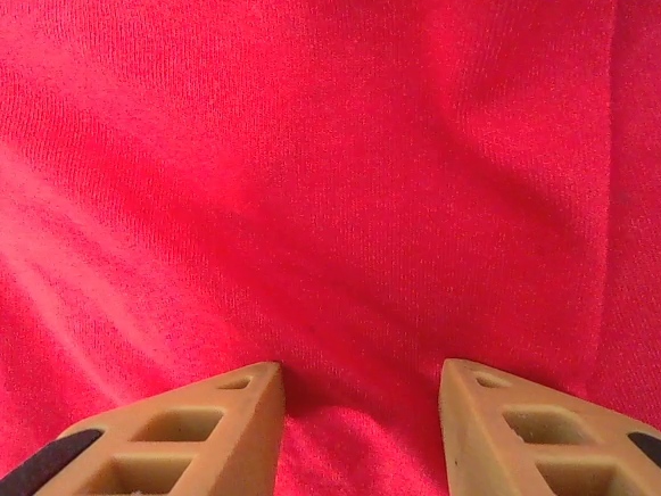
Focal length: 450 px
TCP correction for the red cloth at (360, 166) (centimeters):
0.1 to the left and 4.5 up
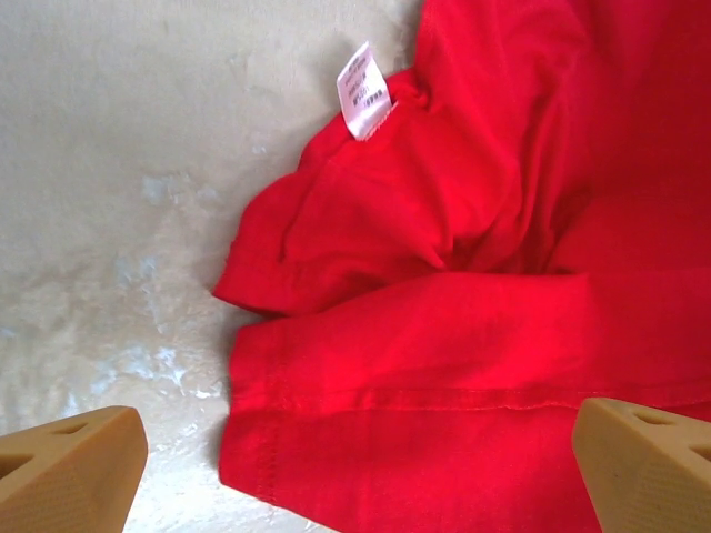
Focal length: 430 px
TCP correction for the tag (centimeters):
0.4 to the right and 5.5 up
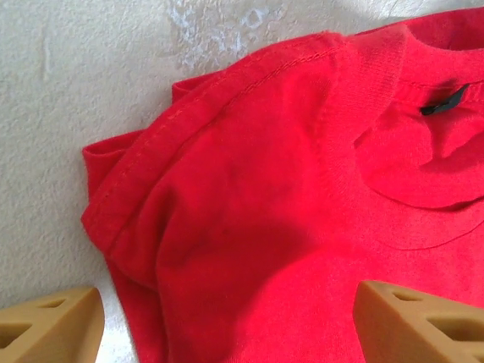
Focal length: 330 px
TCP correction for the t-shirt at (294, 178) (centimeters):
2.1 to the right and 2.8 up
